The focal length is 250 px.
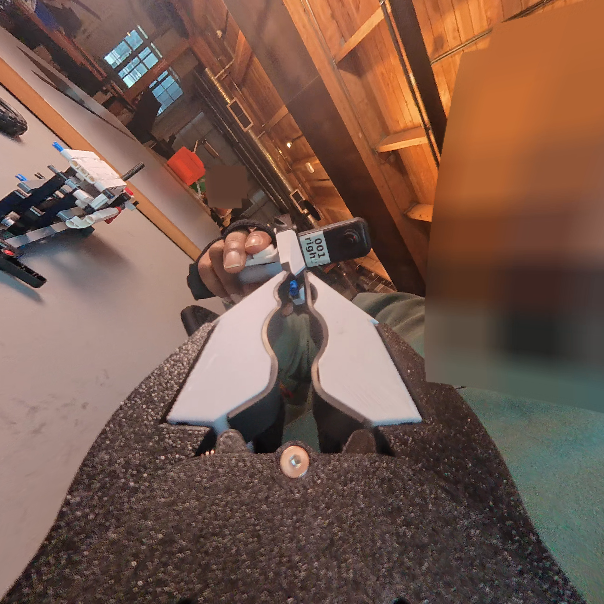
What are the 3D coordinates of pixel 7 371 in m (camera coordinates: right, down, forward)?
(-0.169, 0.040, 0.146)

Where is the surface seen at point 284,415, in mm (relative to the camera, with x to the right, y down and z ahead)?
(-24, 155, 347)

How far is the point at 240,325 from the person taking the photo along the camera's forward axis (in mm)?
96

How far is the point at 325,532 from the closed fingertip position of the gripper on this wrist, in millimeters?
122

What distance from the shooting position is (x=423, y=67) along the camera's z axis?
232.6cm

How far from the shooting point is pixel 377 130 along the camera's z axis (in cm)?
386.4

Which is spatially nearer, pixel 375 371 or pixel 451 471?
pixel 451 471

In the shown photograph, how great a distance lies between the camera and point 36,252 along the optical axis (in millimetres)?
230

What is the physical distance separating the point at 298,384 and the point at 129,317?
28.0 cm

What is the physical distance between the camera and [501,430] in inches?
8.15

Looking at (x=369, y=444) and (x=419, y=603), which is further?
(x=369, y=444)

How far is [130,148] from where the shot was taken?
0.942m

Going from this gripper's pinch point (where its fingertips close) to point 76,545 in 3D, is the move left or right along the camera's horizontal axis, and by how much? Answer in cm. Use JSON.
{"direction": "left", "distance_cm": 3.9}

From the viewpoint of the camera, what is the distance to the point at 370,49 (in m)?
3.088

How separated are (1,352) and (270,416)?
186 millimetres

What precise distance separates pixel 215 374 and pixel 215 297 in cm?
52.6

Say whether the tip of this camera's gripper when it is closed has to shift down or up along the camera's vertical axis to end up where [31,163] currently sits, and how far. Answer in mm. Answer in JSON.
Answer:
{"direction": "up", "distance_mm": 170}

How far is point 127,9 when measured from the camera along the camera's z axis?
382.7 cm

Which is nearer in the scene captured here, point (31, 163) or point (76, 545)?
point (76, 545)

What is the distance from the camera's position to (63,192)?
0.941 feet

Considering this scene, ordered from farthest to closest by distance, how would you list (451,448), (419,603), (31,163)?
(31,163) > (451,448) > (419,603)

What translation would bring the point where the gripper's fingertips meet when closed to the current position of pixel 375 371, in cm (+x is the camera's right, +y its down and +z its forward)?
(2.3, 3.6, -7.5)

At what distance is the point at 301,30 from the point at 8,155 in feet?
13.936

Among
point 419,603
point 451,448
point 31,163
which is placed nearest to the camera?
point 419,603

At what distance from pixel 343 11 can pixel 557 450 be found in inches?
179.90

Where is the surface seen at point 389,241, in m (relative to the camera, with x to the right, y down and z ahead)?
(1.681, -1.152, 4.846)

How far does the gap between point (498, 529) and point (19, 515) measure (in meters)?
0.180
